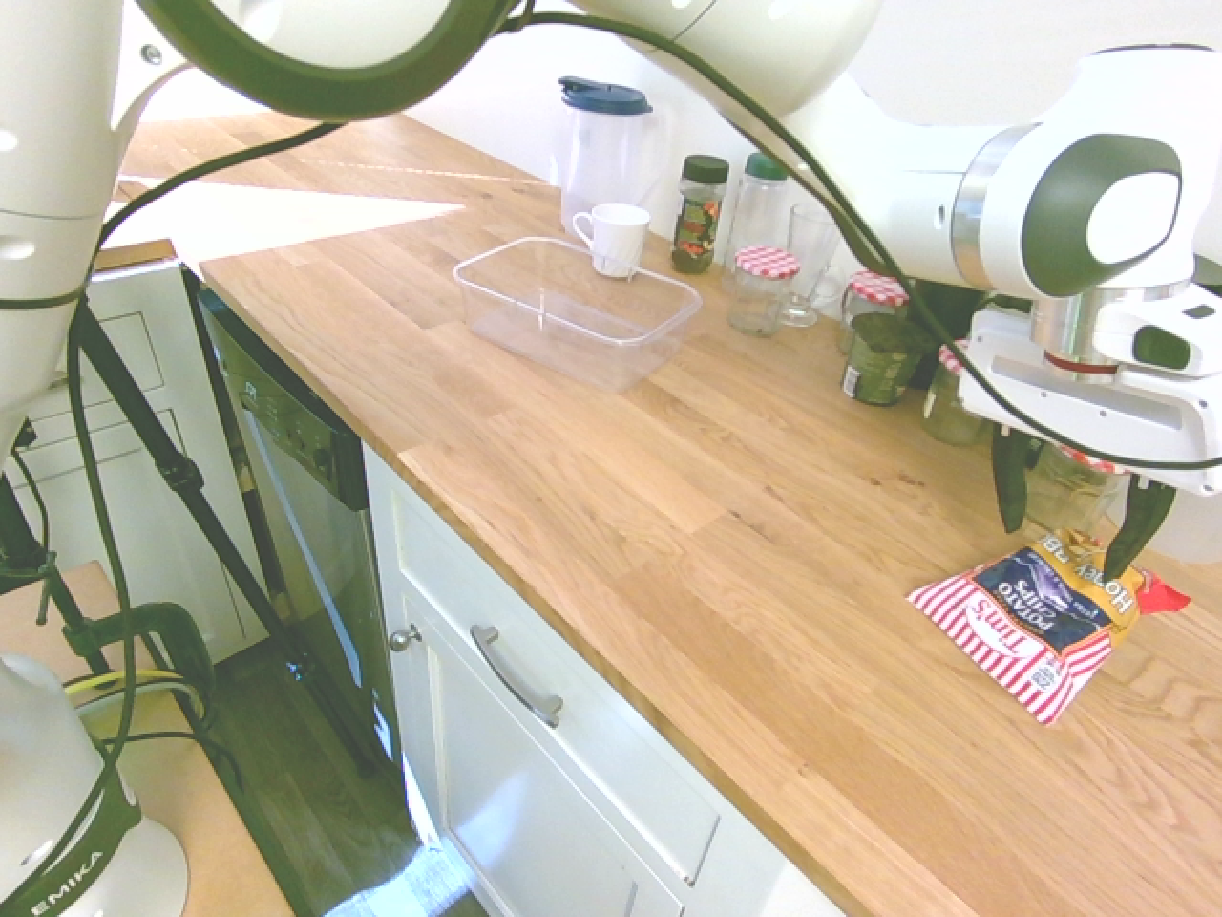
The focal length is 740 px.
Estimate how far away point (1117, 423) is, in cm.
49.3
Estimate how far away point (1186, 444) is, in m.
0.457
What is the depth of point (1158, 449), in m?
0.473
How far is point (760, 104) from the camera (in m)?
0.324
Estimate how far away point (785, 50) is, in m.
0.288
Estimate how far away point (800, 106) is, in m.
0.329
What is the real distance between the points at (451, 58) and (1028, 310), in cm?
48.7
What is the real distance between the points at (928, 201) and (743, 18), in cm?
21.6
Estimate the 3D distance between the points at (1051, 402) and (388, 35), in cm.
51.2
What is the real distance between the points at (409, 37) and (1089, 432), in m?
0.507
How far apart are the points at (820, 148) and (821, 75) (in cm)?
13.5
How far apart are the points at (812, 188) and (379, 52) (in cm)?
33.8
